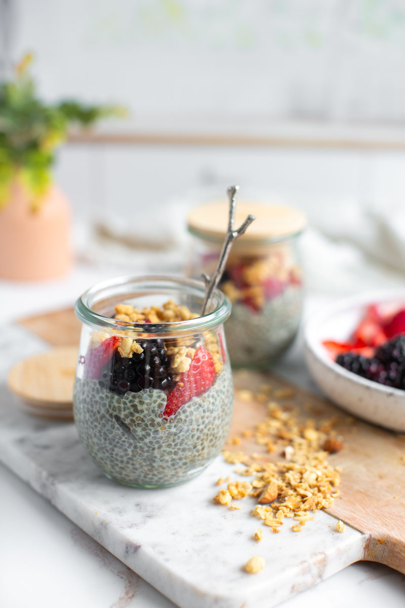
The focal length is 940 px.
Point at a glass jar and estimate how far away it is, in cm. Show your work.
Location: (152, 379)
Endpoints: (150, 276), (155, 486)
Size in the image = sqrt((155 - 150)^2 + (486 - 276)^2) = 210 px
Actual size ≈ 9.3 cm
Depth = focal length * actual size / size in the image = 940 * 9.3 / 210 = 41.6 cm
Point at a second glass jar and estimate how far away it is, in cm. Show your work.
Location: (254, 279)
Endpoints: (240, 204), (270, 362)
Size in the image = sqrt((270 - 240)^2 + (362 - 204)^2) = 161 px
Actual size ≈ 9.2 cm
Depth = focal length * actual size / size in the image = 940 * 9.2 / 161 = 53.7 cm
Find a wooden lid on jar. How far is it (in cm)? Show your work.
Location: (257, 230)
Endpoints: (187, 219), (306, 222)
Size in the image = sqrt((306 - 187)^2 + (222 - 219)^2) = 119 px
Actual size ≈ 6.9 cm
Depth = focal length * actual size / size in the image = 940 * 6.9 / 119 = 54.5 cm
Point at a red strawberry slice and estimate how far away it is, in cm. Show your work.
Location: (192, 382)
Endpoints: (166, 417), (210, 355)
Size in the image = sqrt((210 - 166)^2 + (417 - 355)^2) = 76 px
Actual size ≈ 3.3 cm
Depth = focal length * actual size / size in the image = 940 * 3.3 / 76 = 40.8 cm
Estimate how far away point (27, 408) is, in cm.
50.0
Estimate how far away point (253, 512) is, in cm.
41.9
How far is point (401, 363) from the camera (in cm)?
49.1
